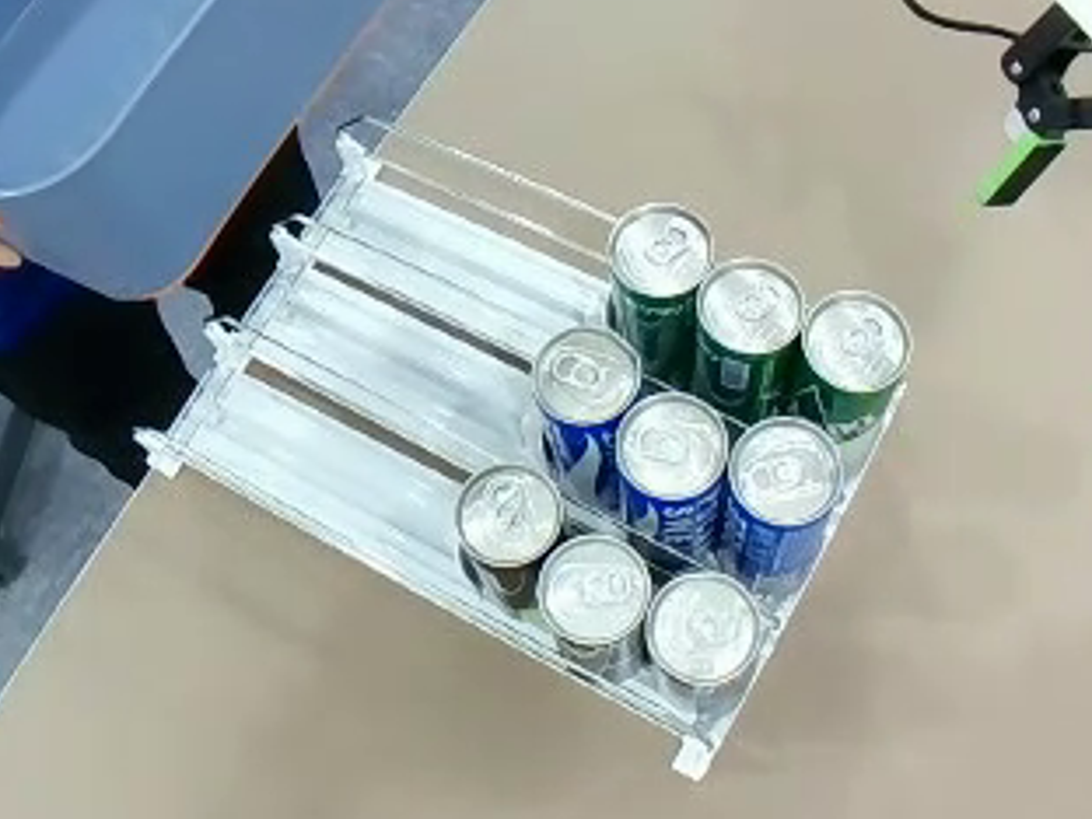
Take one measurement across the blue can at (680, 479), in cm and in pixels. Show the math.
True size ~ 4.6 cm
Opposite edges: (621, 479), (722, 479)
Size in pixels = 722 - 621 = 101 px
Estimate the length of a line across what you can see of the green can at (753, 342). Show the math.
True size ~ 4.5 cm
Opposite edges: (699, 340), (793, 345)
Size in pixels = sqrt((793 - 699)**2 + (345 - 340)**2) = 94 px
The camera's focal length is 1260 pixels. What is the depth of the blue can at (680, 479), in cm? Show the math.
Distance from the camera = focal length * true size / size in pixels = 1260 * 4.6 / 101 = 57.4 cm
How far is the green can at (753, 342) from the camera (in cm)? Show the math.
Distance from the camera = focal length * true size / size in pixels = 1260 * 4.5 / 94 = 60.3 cm
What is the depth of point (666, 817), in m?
0.651
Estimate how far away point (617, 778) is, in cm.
66.2
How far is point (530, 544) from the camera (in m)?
0.582
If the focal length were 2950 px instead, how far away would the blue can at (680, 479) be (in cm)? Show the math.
Distance from the camera = focal length * true size / size in pixels = 2950 * 4.6 / 101 = 134.4 cm
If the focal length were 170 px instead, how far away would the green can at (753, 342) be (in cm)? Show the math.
Distance from the camera = focal length * true size / size in pixels = 170 * 4.5 / 94 = 8.1 cm
